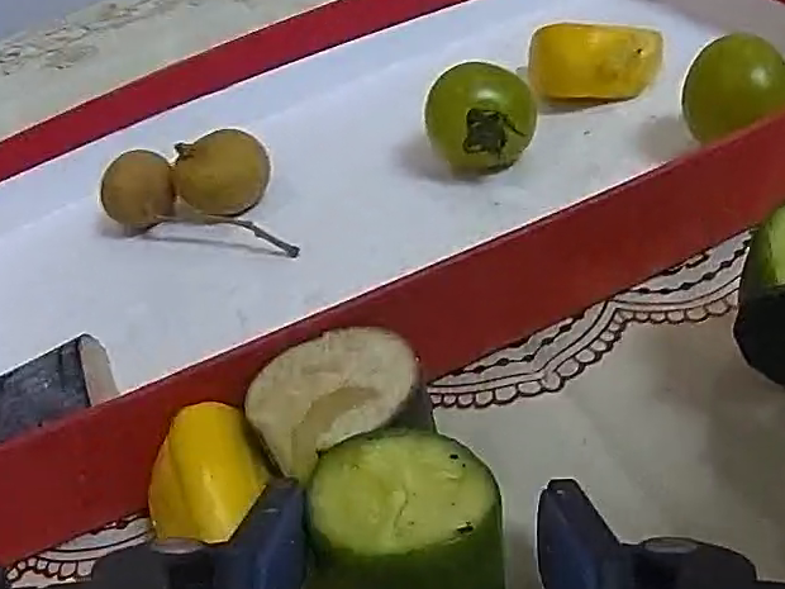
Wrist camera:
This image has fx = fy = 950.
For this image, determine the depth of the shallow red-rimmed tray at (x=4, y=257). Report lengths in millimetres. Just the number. 325
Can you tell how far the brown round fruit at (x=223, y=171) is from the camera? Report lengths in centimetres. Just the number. 29.5
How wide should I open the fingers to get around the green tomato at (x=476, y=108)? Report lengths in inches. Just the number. 1.3
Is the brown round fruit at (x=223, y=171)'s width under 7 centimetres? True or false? true
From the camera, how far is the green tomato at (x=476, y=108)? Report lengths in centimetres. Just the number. 27.9
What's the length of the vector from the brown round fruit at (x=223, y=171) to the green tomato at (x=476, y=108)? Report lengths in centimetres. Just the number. 8.2
